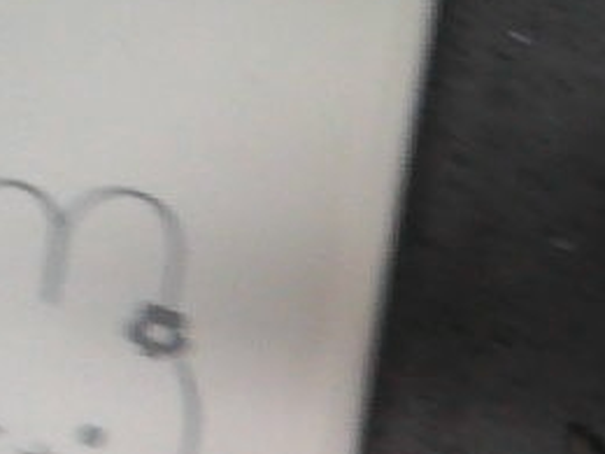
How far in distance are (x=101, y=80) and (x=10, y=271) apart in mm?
40

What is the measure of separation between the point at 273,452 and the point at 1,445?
5.2 centimetres

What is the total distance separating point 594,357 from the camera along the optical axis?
22.5cm

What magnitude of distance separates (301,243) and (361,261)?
0.041ft

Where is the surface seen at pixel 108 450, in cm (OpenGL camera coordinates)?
(-3.7, -4.3, -22.5)

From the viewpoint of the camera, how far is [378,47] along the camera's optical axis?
0.220 meters

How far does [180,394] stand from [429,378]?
0.160ft

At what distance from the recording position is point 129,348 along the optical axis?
0.224 metres

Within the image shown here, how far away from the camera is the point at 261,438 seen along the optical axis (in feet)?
0.738

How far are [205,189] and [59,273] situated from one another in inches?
1.26

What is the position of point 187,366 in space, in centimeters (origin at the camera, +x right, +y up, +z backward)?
(-2.2, -2.7, -22.4)

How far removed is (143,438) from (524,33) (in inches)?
4.27

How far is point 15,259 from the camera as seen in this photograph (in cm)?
22.3

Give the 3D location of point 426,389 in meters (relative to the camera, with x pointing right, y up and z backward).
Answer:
(0.025, -0.032, -0.226)

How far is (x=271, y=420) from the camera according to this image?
0.225 meters

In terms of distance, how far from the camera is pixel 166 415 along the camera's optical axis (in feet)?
0.737

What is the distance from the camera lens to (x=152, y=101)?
0.222 meters

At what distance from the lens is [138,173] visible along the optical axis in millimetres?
222
